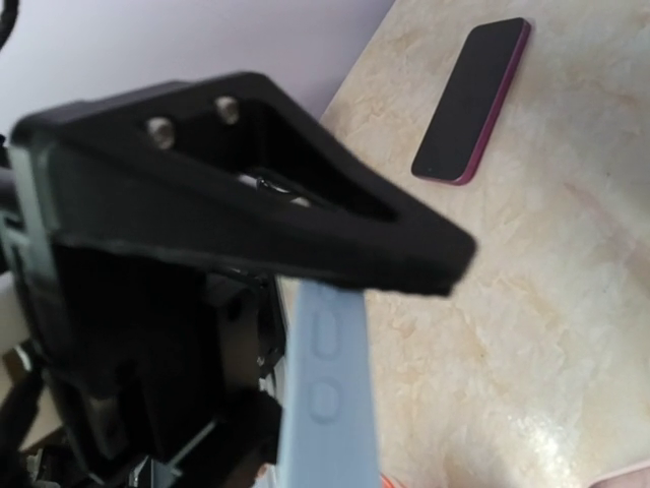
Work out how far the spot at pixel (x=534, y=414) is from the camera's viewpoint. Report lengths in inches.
10.4 inches from the camera.
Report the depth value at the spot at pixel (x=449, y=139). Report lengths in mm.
401 millimeters, roughly.
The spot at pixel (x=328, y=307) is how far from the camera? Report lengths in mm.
The spot at pixel (x=328, y=307) sits about 82 millimeters away.
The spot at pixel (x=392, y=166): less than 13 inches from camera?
Nope.
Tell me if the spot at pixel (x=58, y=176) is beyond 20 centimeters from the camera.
Nope.
